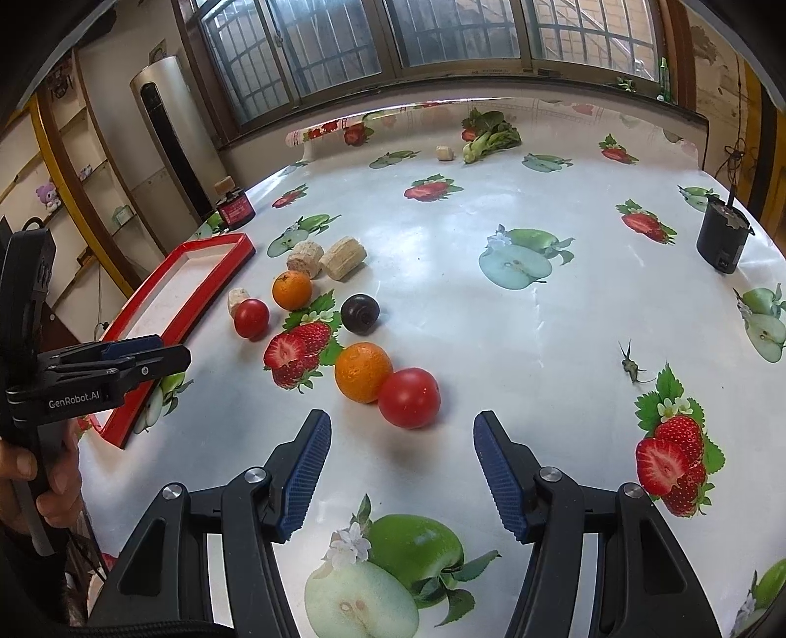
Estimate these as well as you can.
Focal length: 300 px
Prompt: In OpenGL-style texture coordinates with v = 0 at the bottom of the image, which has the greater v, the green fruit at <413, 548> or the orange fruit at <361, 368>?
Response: the orange fruit

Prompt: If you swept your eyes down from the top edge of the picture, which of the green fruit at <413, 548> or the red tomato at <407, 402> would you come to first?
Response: the red tomato

